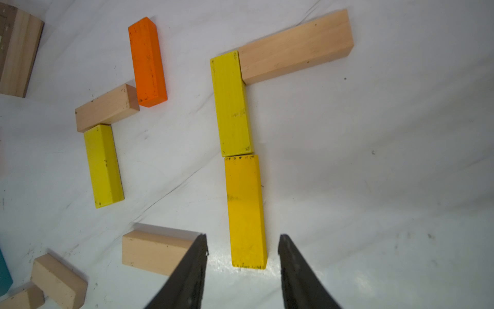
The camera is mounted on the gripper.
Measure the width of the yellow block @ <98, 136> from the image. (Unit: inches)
For the yellow block @ <98, 136>, the width is 1.3 in.

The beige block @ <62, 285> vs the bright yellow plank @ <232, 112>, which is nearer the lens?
Weighing the beige block @ <62, 285> against the bright yellow plank @ <232, 112> for camera distance, the nearer is the bright yellow plank.

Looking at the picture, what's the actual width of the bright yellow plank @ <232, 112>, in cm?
A grasp on the bright yellow plank @ <232, 112> requires a jaw opening of about 2.9 cm.

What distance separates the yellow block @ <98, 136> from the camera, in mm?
From the lens, the yellow block @ <98, 136> is about 204 mm away.

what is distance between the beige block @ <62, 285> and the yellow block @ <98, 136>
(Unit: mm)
Going straight from the beige block @ <62, 285> to the yellow block @ <98, 136> covers 179 mm.

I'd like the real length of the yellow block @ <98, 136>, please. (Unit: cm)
At full length, the yellow block @ <98, 136> measures close to 8.8 cm.

